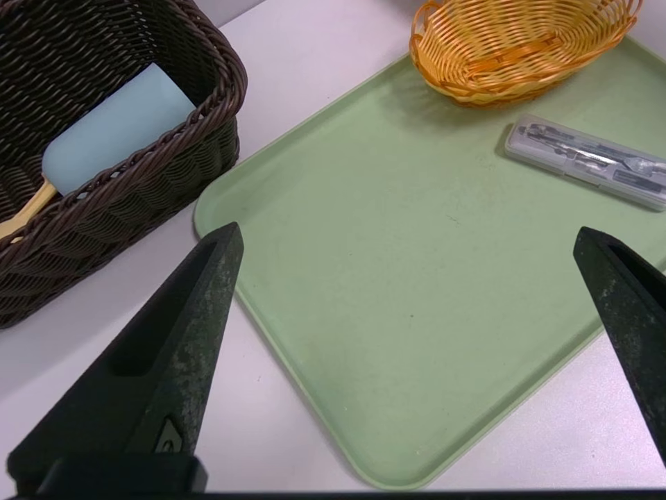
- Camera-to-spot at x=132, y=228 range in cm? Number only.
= 35.5
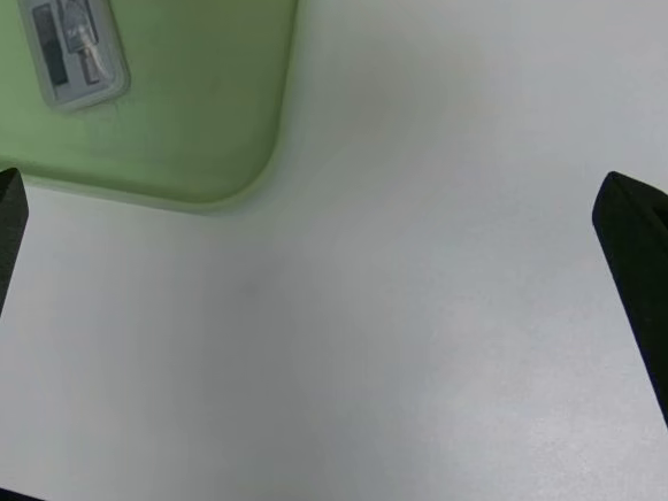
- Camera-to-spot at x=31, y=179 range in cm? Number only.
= 31.3
